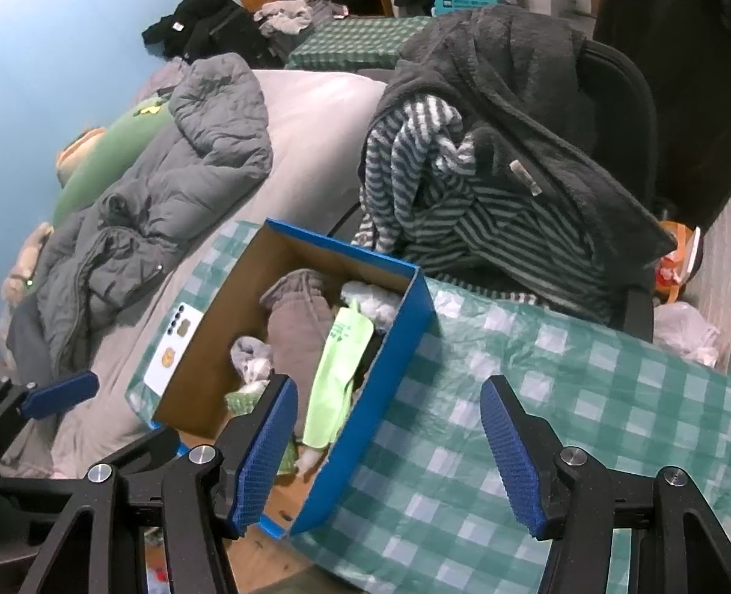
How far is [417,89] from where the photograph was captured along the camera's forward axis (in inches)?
18.14

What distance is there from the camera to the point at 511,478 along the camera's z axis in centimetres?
9.5

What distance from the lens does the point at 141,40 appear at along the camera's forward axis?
1.433m

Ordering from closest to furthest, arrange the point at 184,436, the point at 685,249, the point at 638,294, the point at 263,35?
the point at 184,436 < the point at 638,294 < the point at 685,249 < the point at 263,35

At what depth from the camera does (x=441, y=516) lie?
35.1cm

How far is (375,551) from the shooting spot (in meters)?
0.352

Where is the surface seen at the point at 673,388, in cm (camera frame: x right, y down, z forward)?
(36.2, 11.2, 31.7)

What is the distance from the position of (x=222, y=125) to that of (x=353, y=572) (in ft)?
3.956

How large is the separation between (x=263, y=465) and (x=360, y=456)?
1.107 ft

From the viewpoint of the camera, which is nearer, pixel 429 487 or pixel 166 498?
pixel 166 498

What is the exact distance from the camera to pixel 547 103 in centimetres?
42.0

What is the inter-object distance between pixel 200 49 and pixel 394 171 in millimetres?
1675

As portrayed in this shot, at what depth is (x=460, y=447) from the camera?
0.379m

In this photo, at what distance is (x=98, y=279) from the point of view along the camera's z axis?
917mm

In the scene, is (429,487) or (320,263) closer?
(429,487)

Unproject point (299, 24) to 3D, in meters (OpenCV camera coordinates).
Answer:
(-0.387, -1.466, 1.592)

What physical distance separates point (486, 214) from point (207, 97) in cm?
114.0

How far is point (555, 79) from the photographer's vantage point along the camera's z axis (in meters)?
0.389

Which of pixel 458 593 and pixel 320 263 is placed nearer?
pixel 458 593

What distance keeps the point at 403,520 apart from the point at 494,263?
0.445m

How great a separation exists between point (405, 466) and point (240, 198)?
88.9 cm

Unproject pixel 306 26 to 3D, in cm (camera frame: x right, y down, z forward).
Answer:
(-34.8, -147.3, 162.0)

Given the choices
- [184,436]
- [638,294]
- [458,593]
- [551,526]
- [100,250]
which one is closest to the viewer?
[551,526]
